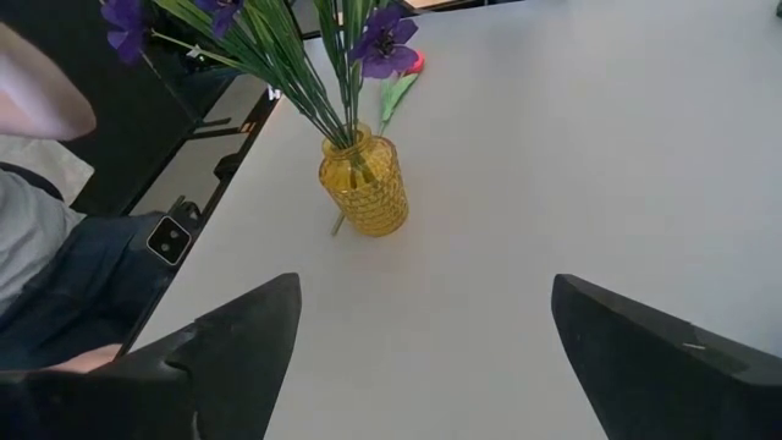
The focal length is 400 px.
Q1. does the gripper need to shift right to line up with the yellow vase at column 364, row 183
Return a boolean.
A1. False

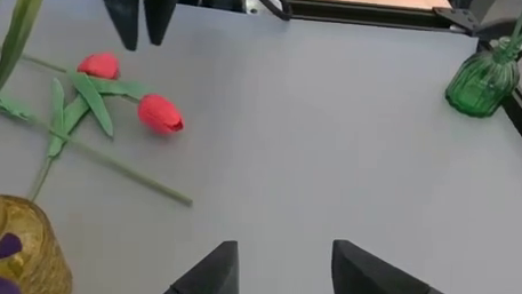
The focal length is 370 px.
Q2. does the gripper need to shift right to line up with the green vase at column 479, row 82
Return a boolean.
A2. True

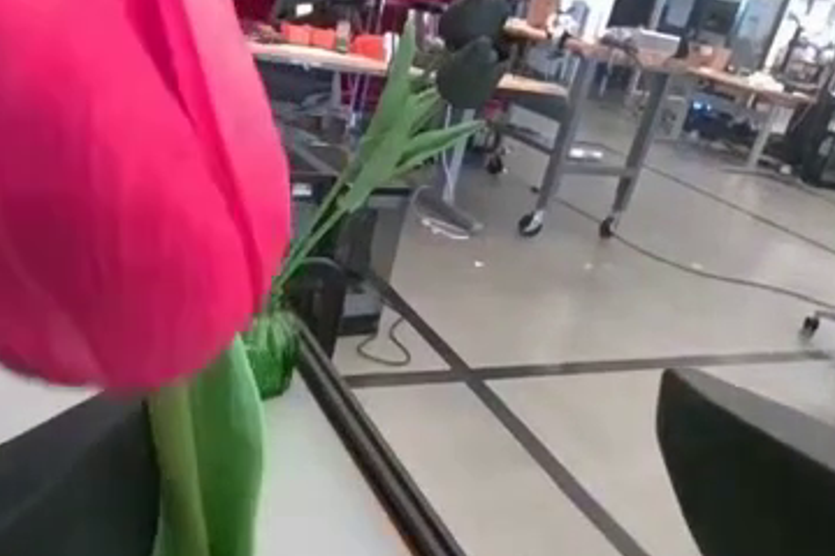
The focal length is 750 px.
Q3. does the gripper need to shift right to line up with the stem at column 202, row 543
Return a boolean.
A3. False

